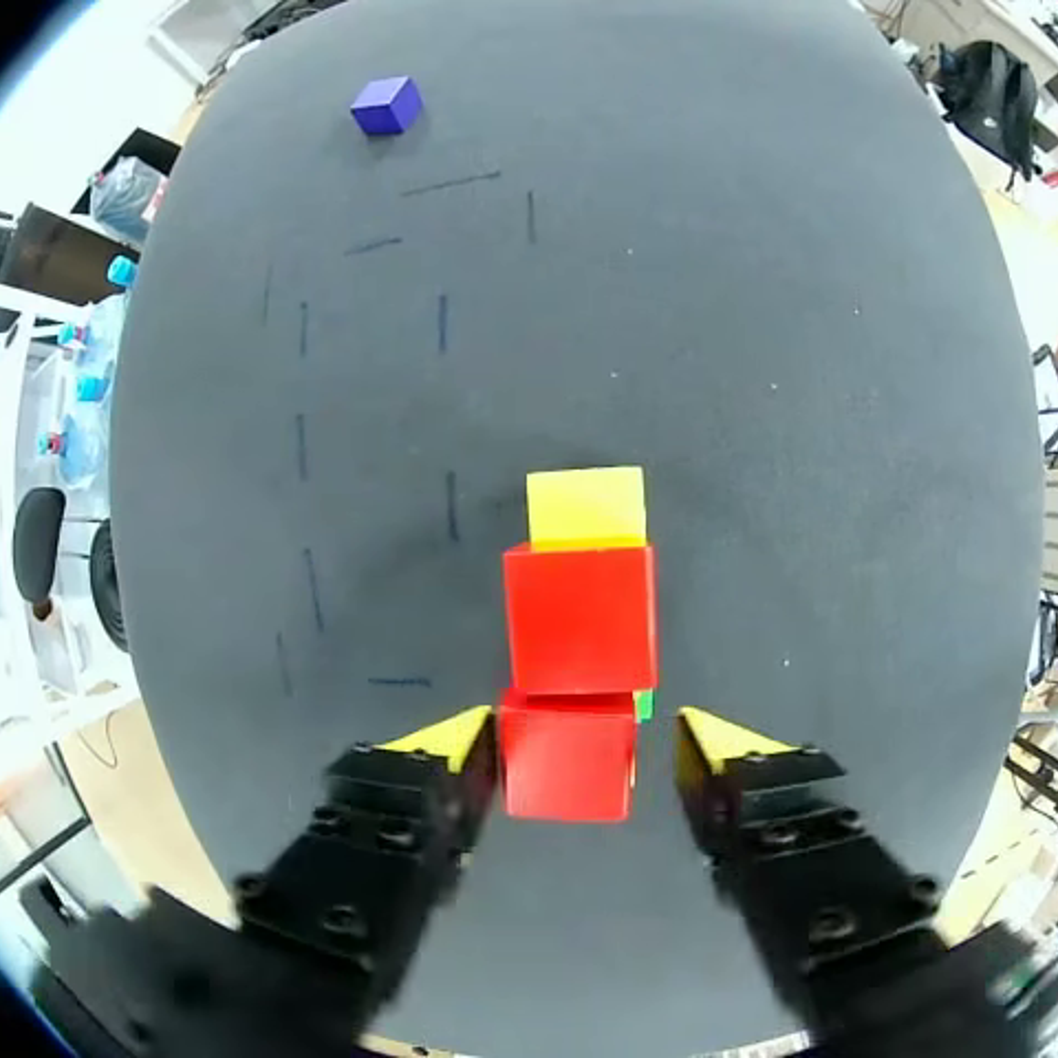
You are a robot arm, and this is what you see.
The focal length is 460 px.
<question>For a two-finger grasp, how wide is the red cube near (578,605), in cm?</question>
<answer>2.9cm</answer>
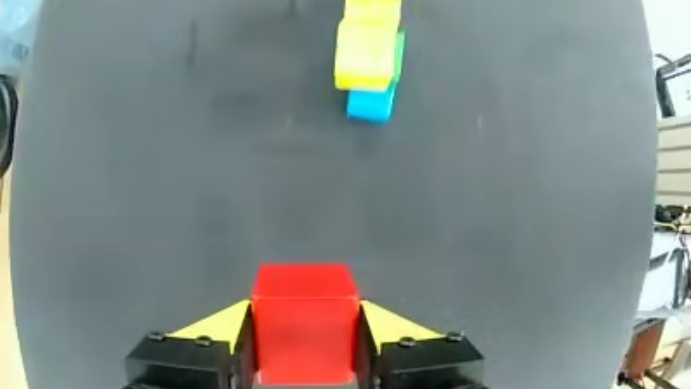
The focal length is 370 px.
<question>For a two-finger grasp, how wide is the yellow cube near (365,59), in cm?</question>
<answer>3.2cm</answer>
